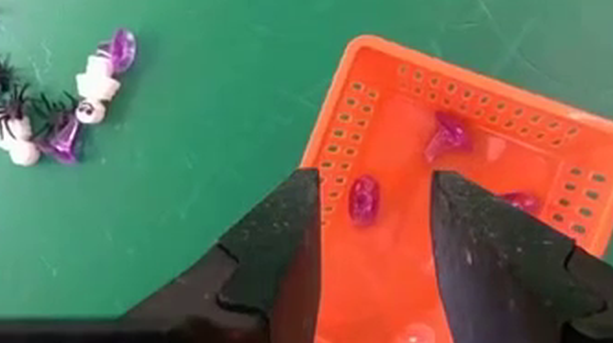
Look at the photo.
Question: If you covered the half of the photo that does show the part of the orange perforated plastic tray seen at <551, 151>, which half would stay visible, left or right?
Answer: Left.

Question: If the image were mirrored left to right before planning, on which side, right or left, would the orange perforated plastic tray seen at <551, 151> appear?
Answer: Left.

